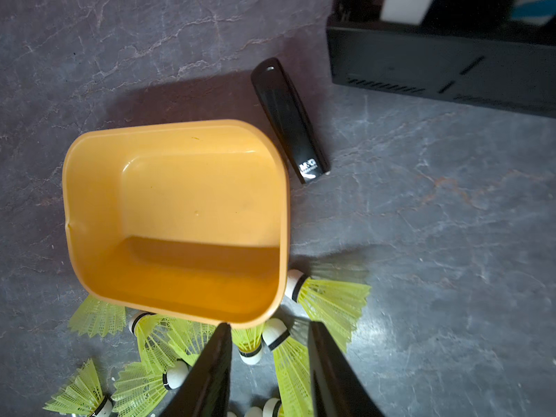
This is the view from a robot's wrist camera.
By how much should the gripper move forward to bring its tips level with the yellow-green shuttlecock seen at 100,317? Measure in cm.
13.5 cm.

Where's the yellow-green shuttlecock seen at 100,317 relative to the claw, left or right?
Left.

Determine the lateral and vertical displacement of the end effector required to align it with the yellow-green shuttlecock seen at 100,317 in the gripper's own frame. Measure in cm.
Left by 20.9 cm; down by 15.7 cm.

